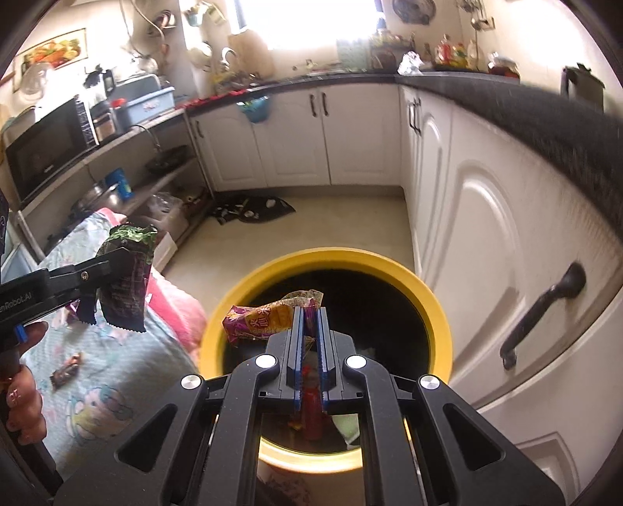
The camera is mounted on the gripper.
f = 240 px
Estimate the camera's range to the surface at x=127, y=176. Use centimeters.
118 centimeters
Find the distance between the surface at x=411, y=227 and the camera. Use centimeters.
95 centimeters
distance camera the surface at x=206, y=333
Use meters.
0.25 meters
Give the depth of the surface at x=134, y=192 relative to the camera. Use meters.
1.09 meters
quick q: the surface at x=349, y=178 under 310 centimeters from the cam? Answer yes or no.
Yes
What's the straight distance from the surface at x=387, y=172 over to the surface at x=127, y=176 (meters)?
1.64 meters
